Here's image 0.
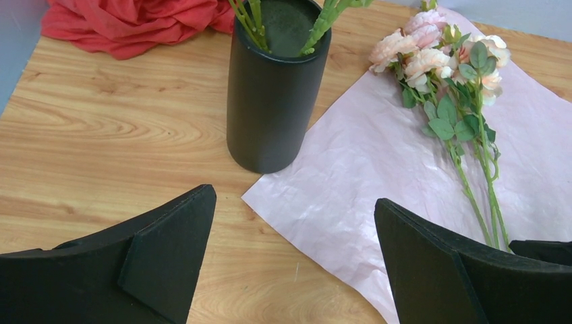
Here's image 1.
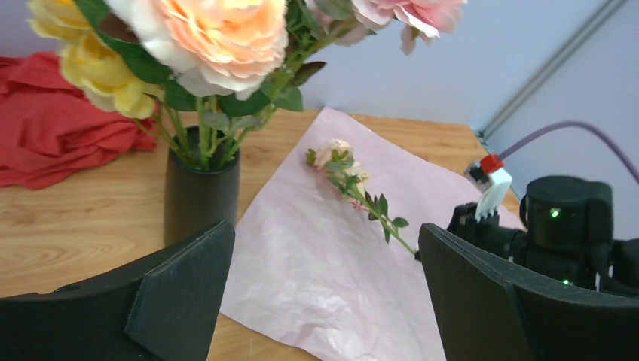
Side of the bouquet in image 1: left.
